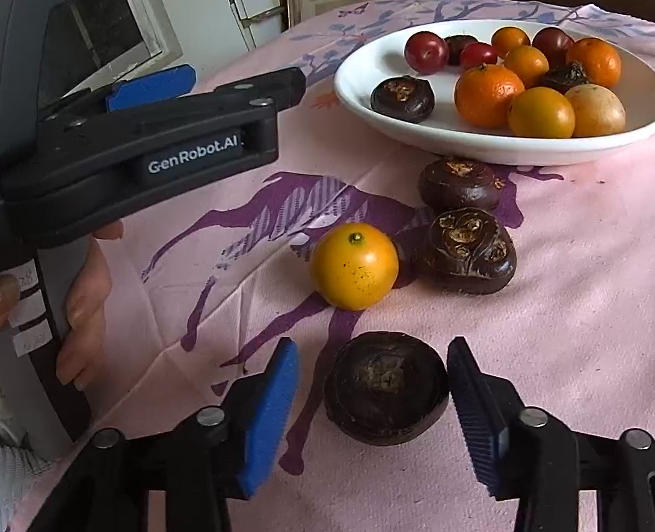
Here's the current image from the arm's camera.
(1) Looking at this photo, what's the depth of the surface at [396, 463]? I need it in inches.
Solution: 4.4 inches.
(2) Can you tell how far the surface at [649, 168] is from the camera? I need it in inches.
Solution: 6.1 inches.
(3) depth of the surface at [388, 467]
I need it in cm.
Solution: 11.2 centimeters.
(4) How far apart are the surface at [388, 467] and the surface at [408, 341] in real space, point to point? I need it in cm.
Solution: 4.5 centimeters.
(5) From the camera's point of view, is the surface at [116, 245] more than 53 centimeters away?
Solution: No.
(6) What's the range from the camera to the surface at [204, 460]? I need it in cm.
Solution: 6.6 centimeters.
